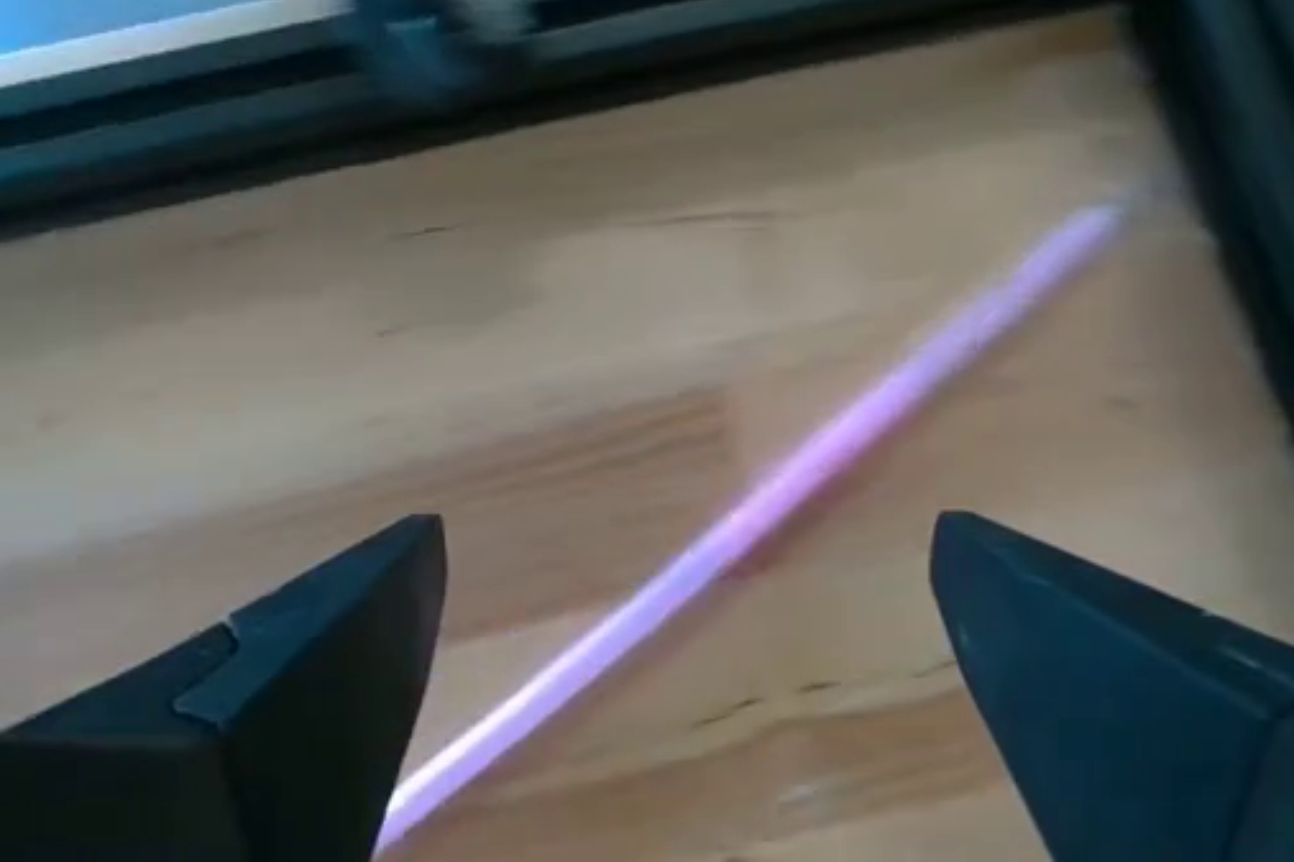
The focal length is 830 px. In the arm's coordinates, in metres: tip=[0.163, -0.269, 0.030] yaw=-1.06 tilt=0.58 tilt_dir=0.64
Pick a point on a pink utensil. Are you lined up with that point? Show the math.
Pink utensil: at (801, 469)
Spot straight below the gripper: (695, 556)
Offset right in the picture: about 0.020 m
Offset up in the picture: about 0.016 m
Picture right, in the arm's axes = (cos(yaw), sin(yaw)) = (cos(-1.06), sin(-1.06)) = (0.489, -0.872)
Picture up, in the arm's axes = (-sin(yaw), cos(yaw)) = (0.872, 0.489)
Move = offset right * picture right + offset up * picture up = 0.020 * (0.489, -0.872) + 0.016 * (0.872, 0.489) = (0.024, -0.010) m
Goal = tip + move = (0.163, -0.269) + (0.024, -0.010) = (0.187, -0.279) m
Distance to move = sqrt(0.024^2 + (-0.010)^2) = 0.026 m
Lined up (within 0.02 m)? 0.026 >= 0.02, so no
